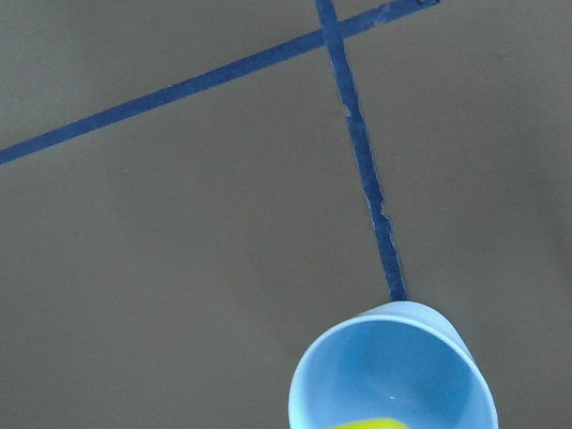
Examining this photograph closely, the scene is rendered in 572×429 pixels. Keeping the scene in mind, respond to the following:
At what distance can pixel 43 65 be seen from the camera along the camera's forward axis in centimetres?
33.7

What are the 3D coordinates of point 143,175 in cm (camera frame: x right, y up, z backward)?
(-9.0, 2.5, -31.3)

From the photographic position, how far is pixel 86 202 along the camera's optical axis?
32.8 centimetres

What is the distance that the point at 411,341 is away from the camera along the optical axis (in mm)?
256

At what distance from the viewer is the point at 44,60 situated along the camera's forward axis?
0.34 metres

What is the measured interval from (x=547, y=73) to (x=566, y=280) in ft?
0.33

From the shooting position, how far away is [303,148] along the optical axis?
0.28 meters

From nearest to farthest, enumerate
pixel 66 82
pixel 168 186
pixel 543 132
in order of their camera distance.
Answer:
pixel 543 132, pixel 168 186, pixel 66 82

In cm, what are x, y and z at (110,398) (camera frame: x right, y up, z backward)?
(-11.2, -11.8, -32.5)

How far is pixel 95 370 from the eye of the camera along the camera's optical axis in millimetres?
328

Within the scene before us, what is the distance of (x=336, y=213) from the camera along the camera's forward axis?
0.27 meters

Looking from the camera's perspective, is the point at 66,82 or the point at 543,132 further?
the point at 66,82

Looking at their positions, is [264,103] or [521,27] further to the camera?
[264,103]

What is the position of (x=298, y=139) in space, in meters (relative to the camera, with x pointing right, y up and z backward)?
(0.007, 0.042, -0.279)

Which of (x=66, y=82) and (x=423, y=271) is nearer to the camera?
(x=423, y=271)

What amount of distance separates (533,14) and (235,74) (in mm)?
162

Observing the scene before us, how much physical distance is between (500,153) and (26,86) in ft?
1.01

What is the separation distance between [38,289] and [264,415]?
177mm

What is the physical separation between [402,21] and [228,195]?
0.448 feet

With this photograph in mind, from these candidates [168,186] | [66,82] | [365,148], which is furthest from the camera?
[66,82]

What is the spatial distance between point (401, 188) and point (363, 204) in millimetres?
22

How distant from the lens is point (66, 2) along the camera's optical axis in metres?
0.33

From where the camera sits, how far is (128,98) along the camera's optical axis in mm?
315
